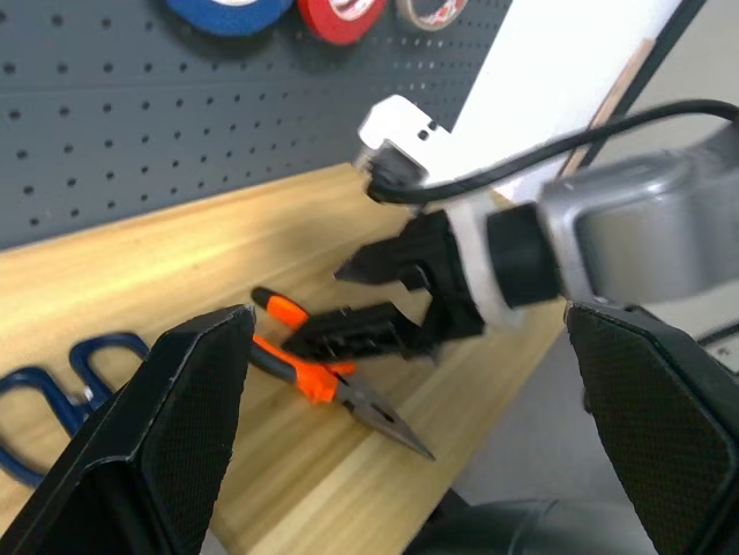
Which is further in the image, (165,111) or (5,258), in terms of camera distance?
(165,111)

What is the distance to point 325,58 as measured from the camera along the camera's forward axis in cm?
41.9

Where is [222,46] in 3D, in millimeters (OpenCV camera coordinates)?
(-109, -173, 334)

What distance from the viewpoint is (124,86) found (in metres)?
0.301

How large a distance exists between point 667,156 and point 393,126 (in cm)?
10.6

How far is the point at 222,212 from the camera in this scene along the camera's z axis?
1.259 ft

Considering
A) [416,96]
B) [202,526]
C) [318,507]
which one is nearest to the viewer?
[202,526]

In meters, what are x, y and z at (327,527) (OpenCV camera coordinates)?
(-0.022, 0.130, 0.235)

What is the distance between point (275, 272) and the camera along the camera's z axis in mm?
358

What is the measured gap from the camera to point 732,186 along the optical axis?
0.155 meters

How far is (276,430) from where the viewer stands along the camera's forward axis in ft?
0.864

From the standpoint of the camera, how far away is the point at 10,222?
0.307m

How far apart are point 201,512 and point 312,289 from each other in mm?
287

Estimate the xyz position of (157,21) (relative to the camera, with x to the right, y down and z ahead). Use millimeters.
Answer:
(-136, -166, 288)

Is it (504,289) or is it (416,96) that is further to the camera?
(416,96)

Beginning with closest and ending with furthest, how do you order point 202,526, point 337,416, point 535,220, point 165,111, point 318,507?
1. point 202,526
2. point 535,220
3. point 318,507
4. point 337,416
5. point 165,111

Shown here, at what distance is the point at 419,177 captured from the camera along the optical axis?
0.664 feet

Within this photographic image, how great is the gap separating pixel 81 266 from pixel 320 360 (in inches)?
7.05

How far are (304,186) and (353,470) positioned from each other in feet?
0.914

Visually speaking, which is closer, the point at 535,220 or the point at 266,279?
the point at 535,220

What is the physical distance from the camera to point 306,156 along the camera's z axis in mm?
492

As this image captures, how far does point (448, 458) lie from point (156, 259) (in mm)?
245

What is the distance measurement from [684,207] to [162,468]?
174 millimetres
